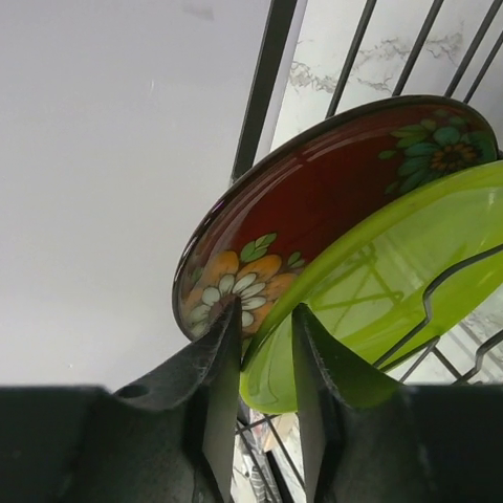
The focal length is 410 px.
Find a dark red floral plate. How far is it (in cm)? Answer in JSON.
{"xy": [377, 151], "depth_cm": 15.2}
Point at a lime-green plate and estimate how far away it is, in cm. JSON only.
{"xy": [364, 285], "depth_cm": 15.3}
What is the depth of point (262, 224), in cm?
16.0
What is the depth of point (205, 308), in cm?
18.3
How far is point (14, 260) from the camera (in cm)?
31.3
